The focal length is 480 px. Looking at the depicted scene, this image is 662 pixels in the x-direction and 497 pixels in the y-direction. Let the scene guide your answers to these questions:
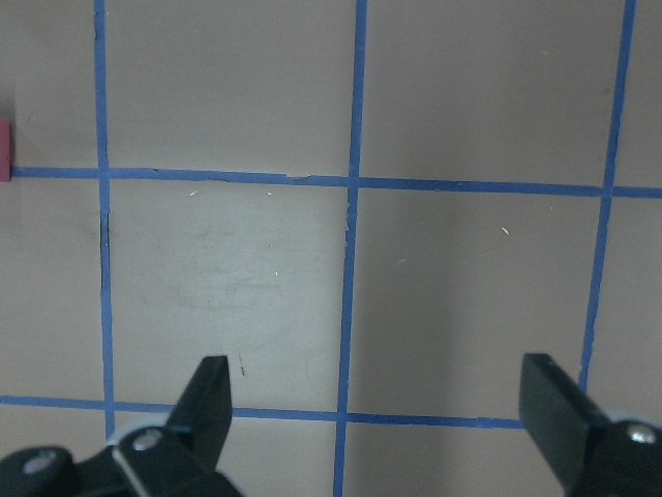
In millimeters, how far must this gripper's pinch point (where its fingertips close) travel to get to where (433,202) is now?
325

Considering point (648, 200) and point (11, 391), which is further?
point (11, 391)

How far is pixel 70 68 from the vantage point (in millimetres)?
452

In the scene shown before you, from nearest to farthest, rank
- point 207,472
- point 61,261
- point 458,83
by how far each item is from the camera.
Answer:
point 207,472, point 458,83, point 61,261

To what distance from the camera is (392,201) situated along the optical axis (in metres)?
0.465

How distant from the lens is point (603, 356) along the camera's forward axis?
0.483 meters

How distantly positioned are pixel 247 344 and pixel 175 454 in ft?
1.323

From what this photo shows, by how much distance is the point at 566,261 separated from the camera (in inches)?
18.49

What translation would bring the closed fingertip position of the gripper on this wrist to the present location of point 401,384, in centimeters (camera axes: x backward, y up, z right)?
(-33.3, -10.1, 5.2)

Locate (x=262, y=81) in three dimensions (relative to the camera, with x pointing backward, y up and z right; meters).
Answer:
(-0.450, 0.154, -0.072)

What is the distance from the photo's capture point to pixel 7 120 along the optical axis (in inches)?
18.08

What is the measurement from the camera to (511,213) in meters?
0.464

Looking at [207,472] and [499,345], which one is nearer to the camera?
[207,472]

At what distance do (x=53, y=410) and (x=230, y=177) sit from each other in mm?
310

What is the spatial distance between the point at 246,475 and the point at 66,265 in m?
0.284

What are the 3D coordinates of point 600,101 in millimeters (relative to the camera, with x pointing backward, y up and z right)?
(-446, 134, 241)

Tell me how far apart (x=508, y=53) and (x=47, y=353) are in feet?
1.772

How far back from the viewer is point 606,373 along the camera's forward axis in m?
0.486

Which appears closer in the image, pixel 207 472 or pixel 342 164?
pixel 207 472

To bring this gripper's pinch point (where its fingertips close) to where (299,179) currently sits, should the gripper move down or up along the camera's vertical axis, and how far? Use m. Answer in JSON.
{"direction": "up", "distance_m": 0.103}

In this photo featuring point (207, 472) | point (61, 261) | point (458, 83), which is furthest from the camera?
point (61, 261)

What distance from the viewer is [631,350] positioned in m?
0.482

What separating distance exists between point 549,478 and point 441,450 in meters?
0.118

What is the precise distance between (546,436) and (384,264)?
0.350m

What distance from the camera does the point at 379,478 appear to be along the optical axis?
508 millimetres

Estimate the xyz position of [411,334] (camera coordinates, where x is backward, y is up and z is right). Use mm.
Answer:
(-484, -88, 71)

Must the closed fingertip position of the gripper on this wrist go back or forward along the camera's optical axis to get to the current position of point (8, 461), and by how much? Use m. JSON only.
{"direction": "back", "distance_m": 0.066}
